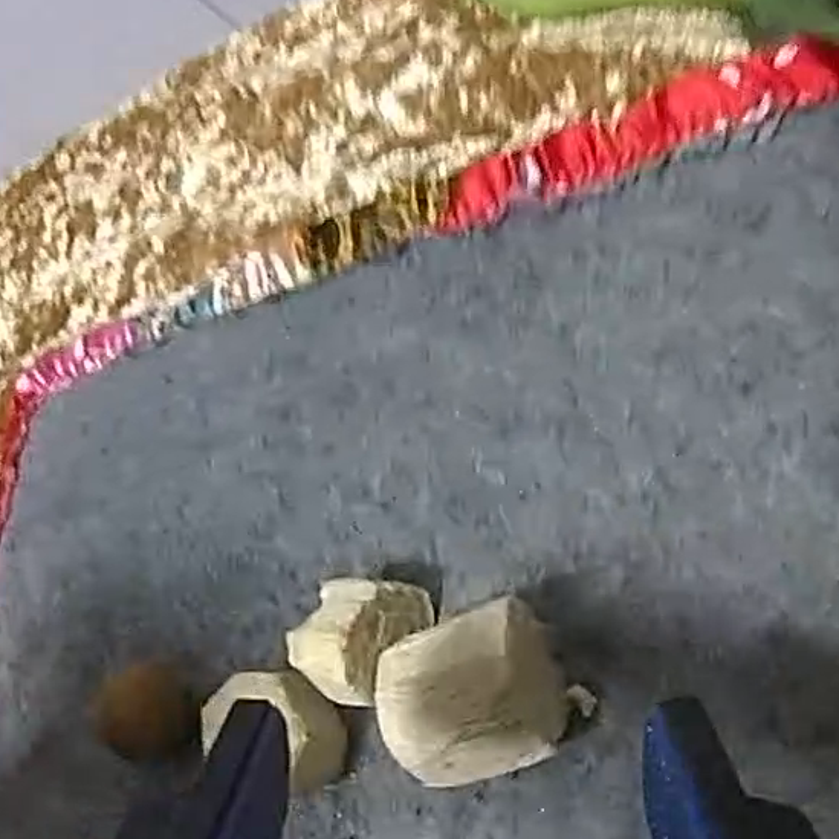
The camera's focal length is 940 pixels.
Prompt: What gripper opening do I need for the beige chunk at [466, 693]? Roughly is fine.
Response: about 0.03 m

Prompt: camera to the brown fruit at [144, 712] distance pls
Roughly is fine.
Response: about 0.18 m

